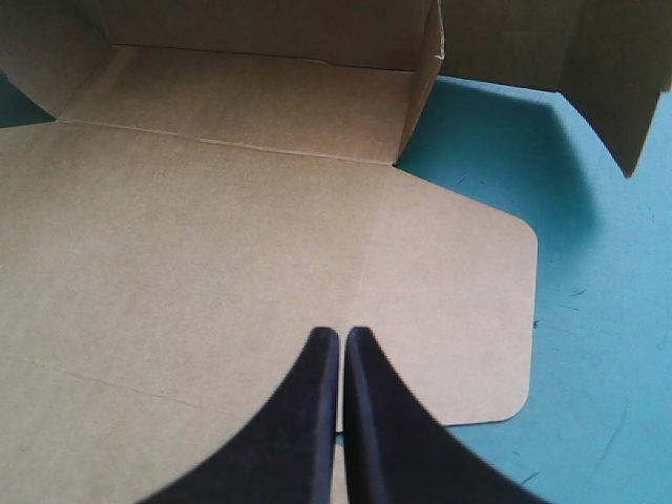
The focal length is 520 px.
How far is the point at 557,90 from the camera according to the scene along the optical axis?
37.0 cm

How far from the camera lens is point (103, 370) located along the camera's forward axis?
289 millimetres

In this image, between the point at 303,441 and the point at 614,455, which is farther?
the point at 614,455

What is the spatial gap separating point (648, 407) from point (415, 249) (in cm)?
14.2

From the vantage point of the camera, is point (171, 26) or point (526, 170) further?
point (171, 26)

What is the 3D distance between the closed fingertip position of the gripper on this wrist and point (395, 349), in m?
0.17

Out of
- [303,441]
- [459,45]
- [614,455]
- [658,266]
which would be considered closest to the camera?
[303,441]

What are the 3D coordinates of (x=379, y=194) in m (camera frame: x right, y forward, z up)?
(0.030, 0.343, 0.022)

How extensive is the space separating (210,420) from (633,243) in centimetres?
26.0

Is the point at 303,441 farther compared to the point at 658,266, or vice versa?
the point at 658,266

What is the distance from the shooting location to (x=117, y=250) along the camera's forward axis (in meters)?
0.33

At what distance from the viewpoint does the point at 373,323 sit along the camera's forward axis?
0.957 feet

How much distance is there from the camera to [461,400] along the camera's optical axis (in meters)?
0.27

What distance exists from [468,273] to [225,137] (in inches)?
7.90

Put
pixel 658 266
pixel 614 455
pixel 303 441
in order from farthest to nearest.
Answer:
pixel 658 266 > pixel 614 455 > pixel 303 441

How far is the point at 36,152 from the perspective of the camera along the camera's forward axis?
387 millimetres

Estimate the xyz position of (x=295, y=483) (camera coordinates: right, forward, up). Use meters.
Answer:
(-0.005, 0.062, -0.031)

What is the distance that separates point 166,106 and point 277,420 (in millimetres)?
368

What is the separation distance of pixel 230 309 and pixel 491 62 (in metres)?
0.24

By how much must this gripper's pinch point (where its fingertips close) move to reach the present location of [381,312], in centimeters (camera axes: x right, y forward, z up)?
(2.6, 17.3, -1.6)

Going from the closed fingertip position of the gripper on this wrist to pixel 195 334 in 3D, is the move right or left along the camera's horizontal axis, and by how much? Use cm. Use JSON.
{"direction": "left", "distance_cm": 8.0}

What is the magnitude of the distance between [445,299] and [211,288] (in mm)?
139

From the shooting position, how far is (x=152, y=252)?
0.33 metres

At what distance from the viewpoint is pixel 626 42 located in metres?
0.28

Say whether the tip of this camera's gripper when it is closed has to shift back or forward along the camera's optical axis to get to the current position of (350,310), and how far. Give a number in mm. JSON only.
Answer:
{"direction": "forward", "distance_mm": 175}

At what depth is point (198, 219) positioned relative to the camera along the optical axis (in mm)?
342

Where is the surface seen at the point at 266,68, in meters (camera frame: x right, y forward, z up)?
(-0.055, 0.417, 0.128)
